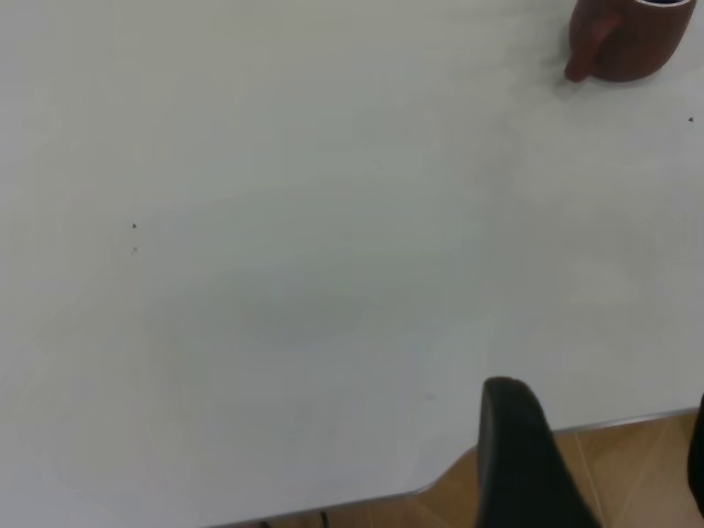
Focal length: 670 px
From the camera's viewpoint, is the spot at pixel column 157, row 488 closer in than the spot at pixel column 273, row 86? -> Yes
Is the camera more than 1m away from the spot at pixel column 452, row 37? -> No
Measure how far the spot at pixel column 452, row 37 and the cup at column 631, row 44 are from each other. Answer in m. -> 0.155m
Depth reading at the cup at column 631, row 44 in m? -> 0.552m
Estimate how far from the lens the spot at pixel column 525, row 266 is. Answer in m. -> 0.523m
What depth does the camera see the spot at pixel column 664, row 198 at in m? -> 0.552m
camera to the spot at pixel column 356, row 201 distance pls
Answer in m. -> 0.546m
